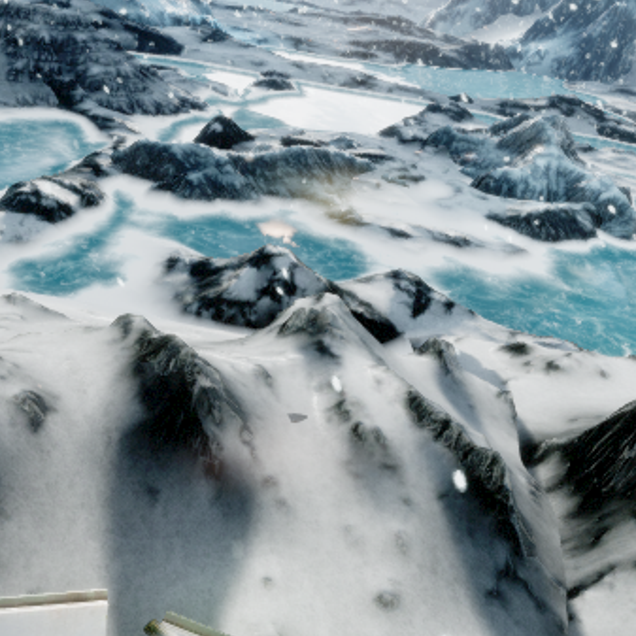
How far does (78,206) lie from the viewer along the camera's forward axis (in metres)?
7.04

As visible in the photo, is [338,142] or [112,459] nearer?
[112,459]

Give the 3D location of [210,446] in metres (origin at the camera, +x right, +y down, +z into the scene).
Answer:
(-0.49, 0.58, 2.76)

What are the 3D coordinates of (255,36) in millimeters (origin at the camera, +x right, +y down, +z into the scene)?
(-2685, -12116, 25709)

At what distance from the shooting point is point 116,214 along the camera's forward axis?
300 inches

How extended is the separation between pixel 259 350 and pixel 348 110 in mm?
14625

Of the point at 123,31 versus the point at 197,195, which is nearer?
the point at 197,195

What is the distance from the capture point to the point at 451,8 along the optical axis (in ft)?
164

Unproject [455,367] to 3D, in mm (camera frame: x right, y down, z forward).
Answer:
(954, 333, 4196)

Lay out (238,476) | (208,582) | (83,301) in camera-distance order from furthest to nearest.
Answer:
(83,301) → (238,476) → (208,582)

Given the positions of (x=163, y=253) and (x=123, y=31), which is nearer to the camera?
(x=163, y=253)

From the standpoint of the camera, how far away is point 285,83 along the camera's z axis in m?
16.7

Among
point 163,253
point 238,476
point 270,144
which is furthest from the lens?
point 270,144

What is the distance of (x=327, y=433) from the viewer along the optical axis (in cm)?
311

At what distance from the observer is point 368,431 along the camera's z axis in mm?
3096

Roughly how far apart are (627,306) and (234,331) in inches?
221

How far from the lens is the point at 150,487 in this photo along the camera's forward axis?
2.60m

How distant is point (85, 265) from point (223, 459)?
433 cm

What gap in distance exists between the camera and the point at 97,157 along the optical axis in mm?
8499

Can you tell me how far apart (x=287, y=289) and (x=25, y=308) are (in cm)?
218

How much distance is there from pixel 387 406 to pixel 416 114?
49.2ft

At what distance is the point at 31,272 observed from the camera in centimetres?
603

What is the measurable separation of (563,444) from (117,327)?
2.62 meters
